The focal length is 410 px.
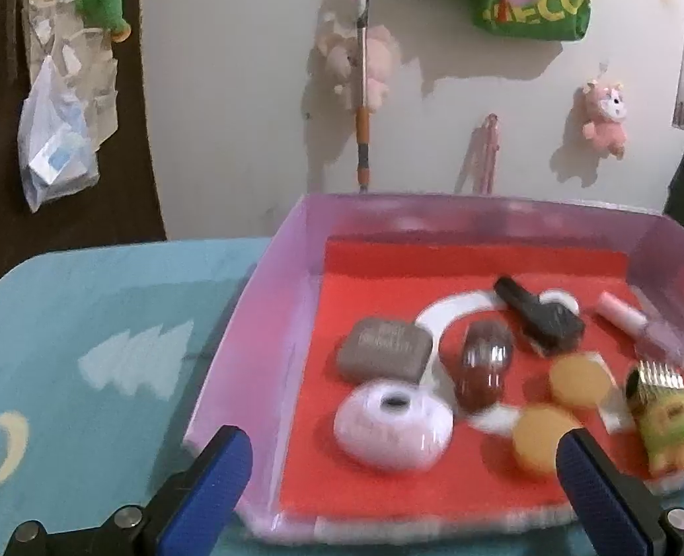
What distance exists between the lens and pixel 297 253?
28.4 cm

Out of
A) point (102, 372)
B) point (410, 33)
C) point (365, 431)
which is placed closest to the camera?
point (365, 431)

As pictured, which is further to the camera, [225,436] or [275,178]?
[275,178]

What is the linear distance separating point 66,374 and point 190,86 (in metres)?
1.110

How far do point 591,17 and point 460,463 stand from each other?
52.33 inches

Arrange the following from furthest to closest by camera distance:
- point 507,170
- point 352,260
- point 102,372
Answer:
point 507,170 > point 352,260 > point 102,372

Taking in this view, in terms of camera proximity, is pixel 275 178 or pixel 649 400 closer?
pixel 649 400

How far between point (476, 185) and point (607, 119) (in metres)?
0.471

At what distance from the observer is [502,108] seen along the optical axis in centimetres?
107.7

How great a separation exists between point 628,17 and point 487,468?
1407 mm

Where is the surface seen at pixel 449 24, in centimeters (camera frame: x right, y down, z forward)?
(26.9, -72.5, 96.4)

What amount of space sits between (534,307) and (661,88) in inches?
52.88

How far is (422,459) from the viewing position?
15.6 centimetres

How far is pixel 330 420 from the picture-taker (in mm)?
199

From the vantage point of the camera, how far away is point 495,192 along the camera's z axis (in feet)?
3.981

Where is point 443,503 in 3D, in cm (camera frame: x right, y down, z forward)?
(4.1, 9.6, 15.2)

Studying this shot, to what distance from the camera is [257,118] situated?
45.12 inches

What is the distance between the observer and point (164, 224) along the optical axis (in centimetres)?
133.8

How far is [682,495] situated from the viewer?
0.421ft

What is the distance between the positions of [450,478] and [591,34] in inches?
52.14

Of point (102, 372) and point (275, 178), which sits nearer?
point (102, 372)

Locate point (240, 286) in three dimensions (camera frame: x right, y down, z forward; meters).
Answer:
(-0.082, 0.006, 0.323)

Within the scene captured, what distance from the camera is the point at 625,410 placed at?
0.184 meters
